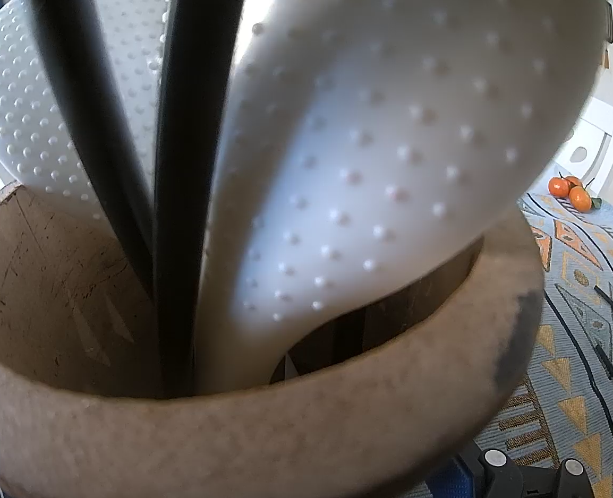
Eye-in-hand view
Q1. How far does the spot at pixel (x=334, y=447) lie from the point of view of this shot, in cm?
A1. Roughly 3.6 cm.

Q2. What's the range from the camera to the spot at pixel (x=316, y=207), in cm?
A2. Roughly 5.4 cm.

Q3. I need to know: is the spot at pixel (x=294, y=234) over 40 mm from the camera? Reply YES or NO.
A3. YES.

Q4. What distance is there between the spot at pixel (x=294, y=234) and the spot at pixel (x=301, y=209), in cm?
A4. Roughly 0.5 cm.

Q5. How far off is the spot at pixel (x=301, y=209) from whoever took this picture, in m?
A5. Roughly 0.055 m.

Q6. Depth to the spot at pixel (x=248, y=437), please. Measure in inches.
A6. Roughly 1.4 in.

